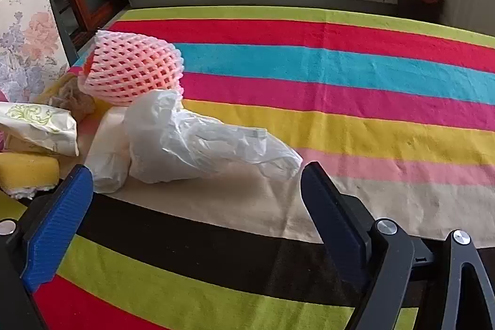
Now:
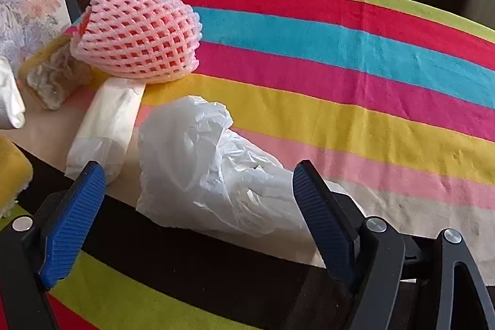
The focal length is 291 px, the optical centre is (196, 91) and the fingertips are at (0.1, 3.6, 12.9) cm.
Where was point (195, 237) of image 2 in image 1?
[184, 222]
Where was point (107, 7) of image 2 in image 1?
[106, 50]
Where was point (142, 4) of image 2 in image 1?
[134, 46]
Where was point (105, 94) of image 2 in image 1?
[109, 120]
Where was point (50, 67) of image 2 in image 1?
[59, 99]
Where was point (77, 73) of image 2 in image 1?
[82, 103]
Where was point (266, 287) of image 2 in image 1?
[247, 258]
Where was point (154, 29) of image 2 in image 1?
[144, 65]
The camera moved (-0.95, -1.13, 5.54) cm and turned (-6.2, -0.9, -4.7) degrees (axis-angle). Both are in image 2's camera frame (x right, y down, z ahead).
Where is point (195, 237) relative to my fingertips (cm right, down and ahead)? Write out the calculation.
In image 1: (184, 222)
Lens distortion: noticeable, but triangulation still works here
Corrected for the turn = (184, 222) rotated by (6.2, 0.9, 4.7) degrees = (180, 185)
Shift in y = 185 - 237 = -52 px
Pixels from centre = 185 - 91 = 94 px
Depth = (focal length * move down - pixels from centre * move ahead) / shift = (291 * (-1.13) - 94 * 5.54) / (-52) = (-328.83 - 520.76) / (-52) = -849.59 / (-52) = 16.3 cm
Right of the camera ≈ -0.1 cm
Down from the camera ≈ 8.9 cm
From the fingertips = (right, down, depth) - fingertips = (-0.1, 8.9, 16.3) - (0.1, 3.6, 12.9) = (-0.2, 5.3, 3.4) cm
Is that point where the fingertips would close? no
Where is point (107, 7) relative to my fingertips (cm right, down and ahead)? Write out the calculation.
In image 1: (106, 50)
Lens distortion: small
Corrected for the turn = (106, 50) rotated by (6.2, 0.9, 4.7) degrees = (114, 10)
Shift in x = 114 - 107 = 7 px, too small to triangulate
Depth ≈ 20.2 cm
Right of the camera ≈ -6.7 cm
Down from the camera ≈ -6.2 cm
From the fingertips = (right, down, depth) - fingertips = (-6.7, -6.2, 20.2) - (0.1, 3.6, 12.9) = (-6.8, -9.8, 7.3) cm
Is that point where the fingertips would close? no
